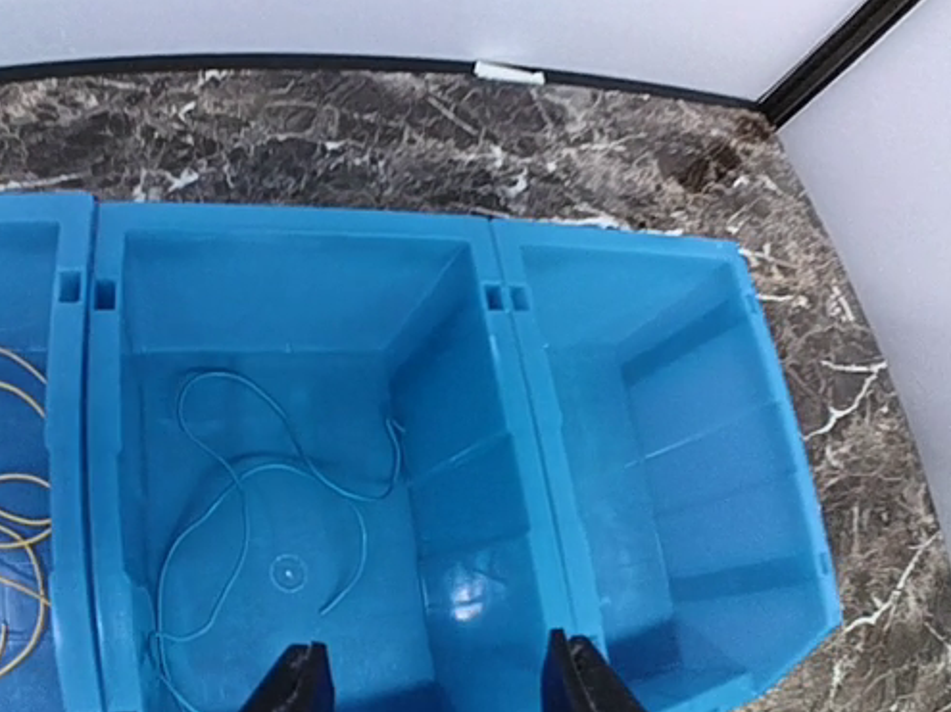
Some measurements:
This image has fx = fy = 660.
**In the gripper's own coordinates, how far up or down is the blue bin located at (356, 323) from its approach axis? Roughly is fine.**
The gripper's vertical error to the blue bin located at (356, 323), expressed in its own frame, is 4 centimetres down.

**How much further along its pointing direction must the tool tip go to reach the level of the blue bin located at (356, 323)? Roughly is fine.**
The blue bin located at (356, 323) is 22 centimetres ahead.

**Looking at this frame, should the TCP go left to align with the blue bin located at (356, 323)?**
Yep.

